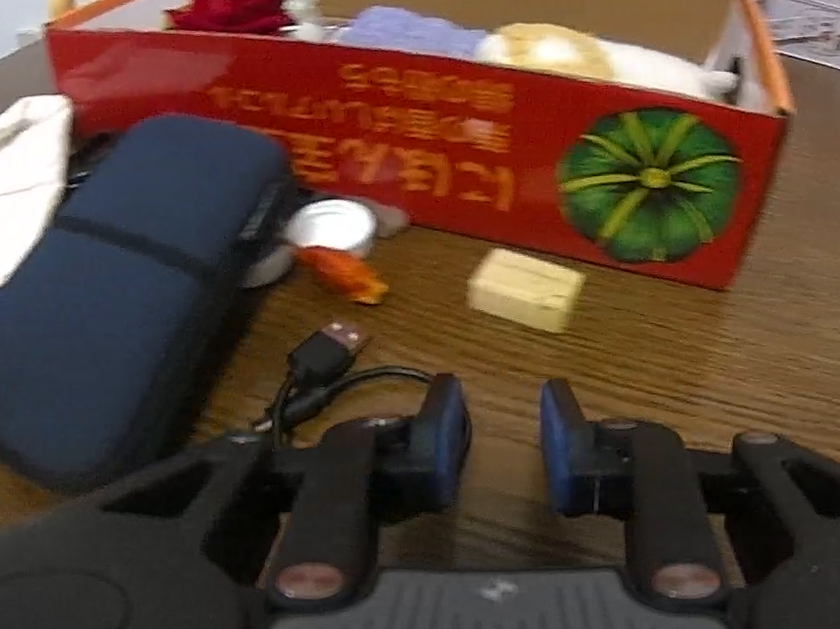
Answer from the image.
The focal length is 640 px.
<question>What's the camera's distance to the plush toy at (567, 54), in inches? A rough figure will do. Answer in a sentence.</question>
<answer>The plush toy at (567, 54) lies at roughly 10 in from the camera.</answer>
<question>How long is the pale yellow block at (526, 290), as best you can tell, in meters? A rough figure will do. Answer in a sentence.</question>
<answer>The longest visible dimension of the pale yellow block at (526, 290) is 0.03 m.</answer>
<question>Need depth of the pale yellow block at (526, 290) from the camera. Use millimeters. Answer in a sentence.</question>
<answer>Relative to the camera, the pale yellow block at (526, 290) sits at a depth of 200 mm.</answer>
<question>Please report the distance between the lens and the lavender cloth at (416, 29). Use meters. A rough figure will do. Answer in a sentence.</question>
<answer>From the lens, the lavender cloth at (416, 29) is about 0.34 m away.</answer>
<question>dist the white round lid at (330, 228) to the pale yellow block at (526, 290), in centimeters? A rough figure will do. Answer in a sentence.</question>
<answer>In the real scene, the white round lid at (330, 228) and the pale yellow block at (526, 290) are separated by 8 cm, point to point.</answer>
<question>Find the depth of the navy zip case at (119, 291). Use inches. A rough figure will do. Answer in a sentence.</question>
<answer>The navy zip case at (119, 291) is at a depth of 6 in.</answer>
